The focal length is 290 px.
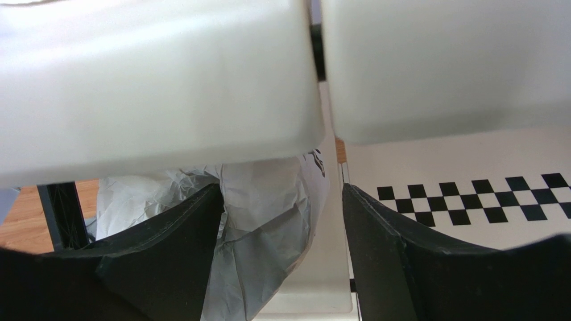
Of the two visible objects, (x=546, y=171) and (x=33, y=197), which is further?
(x=33, y=197)

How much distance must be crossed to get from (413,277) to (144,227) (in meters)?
0.08

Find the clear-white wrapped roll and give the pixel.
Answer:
(268, 221)

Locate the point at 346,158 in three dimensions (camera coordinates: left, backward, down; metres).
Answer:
(-0.058, -0.260, -0.001)

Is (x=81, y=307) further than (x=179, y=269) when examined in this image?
No

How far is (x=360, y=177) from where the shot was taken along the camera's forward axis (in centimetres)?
24.5

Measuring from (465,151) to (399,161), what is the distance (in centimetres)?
5.3

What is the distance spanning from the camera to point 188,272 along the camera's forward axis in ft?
0.33

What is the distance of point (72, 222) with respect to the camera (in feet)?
0.82

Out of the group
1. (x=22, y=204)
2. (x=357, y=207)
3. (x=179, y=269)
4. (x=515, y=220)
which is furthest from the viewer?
(x=22, y=204)

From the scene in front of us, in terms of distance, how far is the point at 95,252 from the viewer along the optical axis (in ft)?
0.22

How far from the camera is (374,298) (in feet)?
0.31

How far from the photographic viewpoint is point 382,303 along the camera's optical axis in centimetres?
8.7

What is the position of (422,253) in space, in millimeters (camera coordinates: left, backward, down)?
(-31, -62, 20)

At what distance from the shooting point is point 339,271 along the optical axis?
0.21 metres

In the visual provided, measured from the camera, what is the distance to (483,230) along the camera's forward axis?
20.2 cm

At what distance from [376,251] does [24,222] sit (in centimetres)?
78.6

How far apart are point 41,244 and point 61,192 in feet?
1.51
